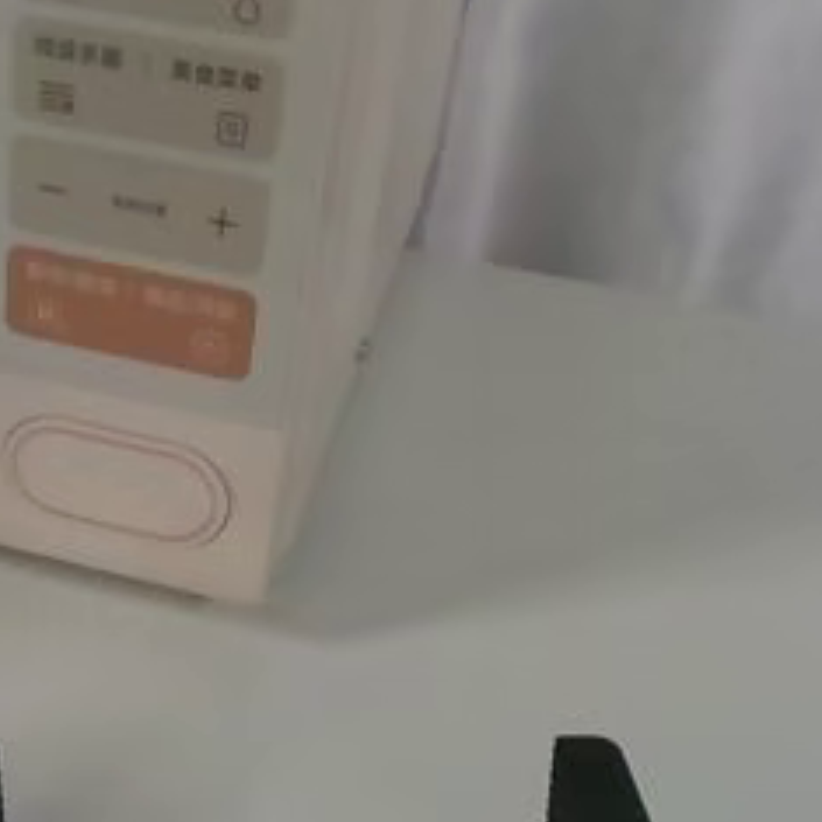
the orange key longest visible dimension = 5.9 cm
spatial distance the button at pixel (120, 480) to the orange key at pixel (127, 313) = 4.7 cm
